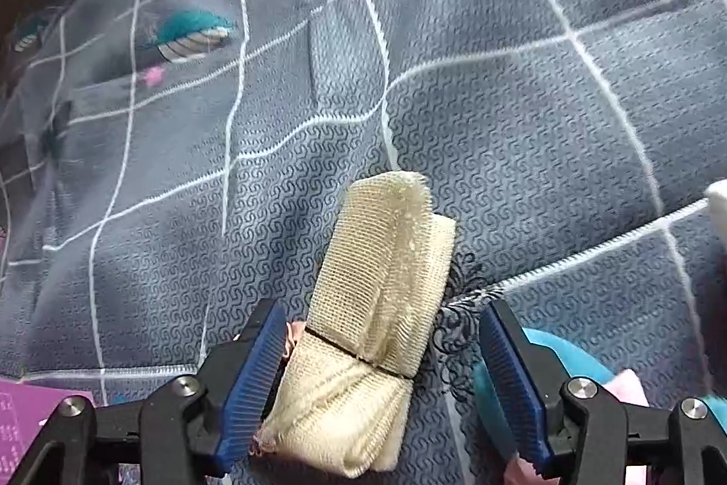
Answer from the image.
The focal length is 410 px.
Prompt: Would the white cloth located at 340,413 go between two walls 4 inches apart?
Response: Yes

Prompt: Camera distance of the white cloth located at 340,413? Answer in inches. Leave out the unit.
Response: 4

